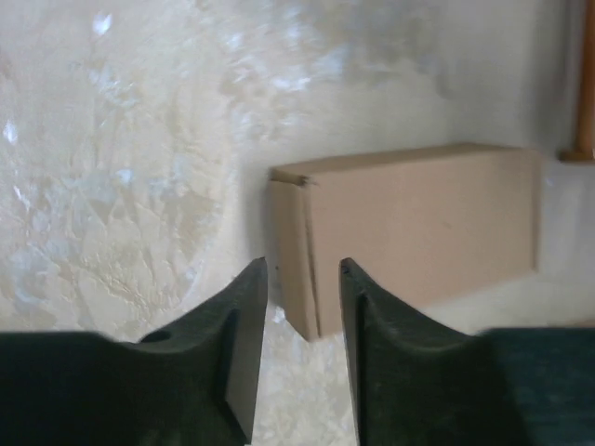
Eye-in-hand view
Before grasping the box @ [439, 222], does the gripper need to go left? (Y/N)

N

Moving forward 10 centimetres along where it's aimed, does the hand stay short of the box? (Y/N)

N

